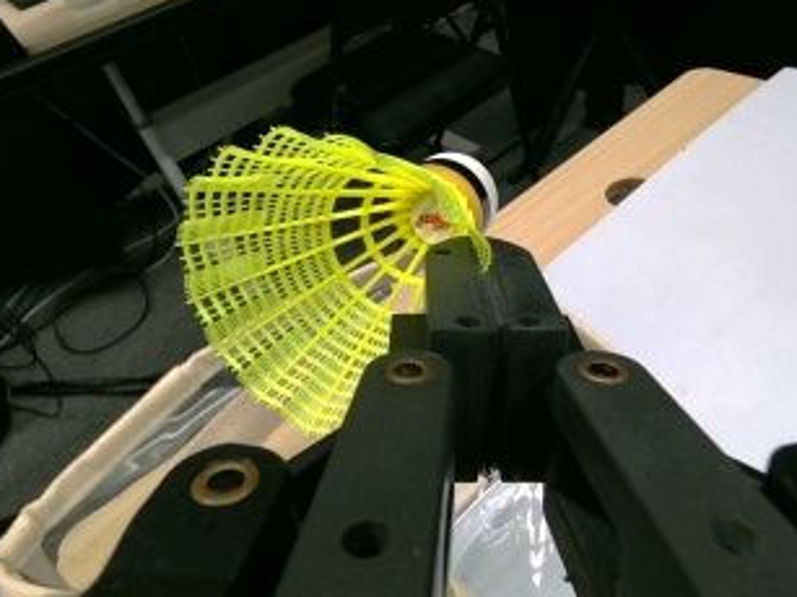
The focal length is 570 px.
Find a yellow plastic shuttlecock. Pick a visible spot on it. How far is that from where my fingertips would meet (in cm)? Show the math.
Where the fingertips would meet: pixel (486, 295), depth ~ 11.2 cm
Yellow plastic shuttlecock: pixel (305, 279), depth ~ 16.0 cm
Ahead = object depth - fingertip depth = 16.0 - 11.2 = 4.8 cm
Right of the fingertips ~ -4.7 cm
Down from the fingertips ~ -0.4 cm
Distance = sqrt(ahead**2 + right**2 + down**2) = sqrt(4.8**2 + (-4.7)**2 + (-0.4)**2) = 6.7 cm
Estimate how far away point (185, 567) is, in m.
0.051
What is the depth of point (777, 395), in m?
0.349
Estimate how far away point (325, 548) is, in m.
0.049
